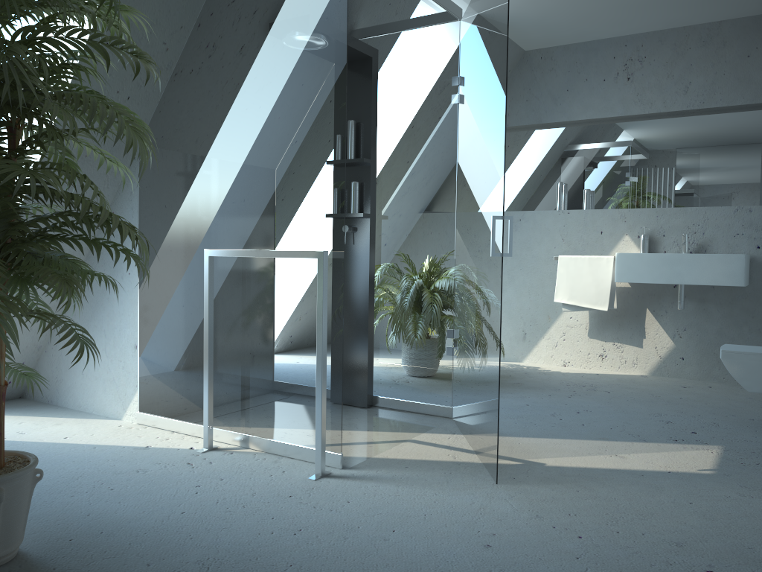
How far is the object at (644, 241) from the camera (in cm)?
480.4
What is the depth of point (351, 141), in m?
3.604
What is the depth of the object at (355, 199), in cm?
362.9
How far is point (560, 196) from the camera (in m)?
5.196
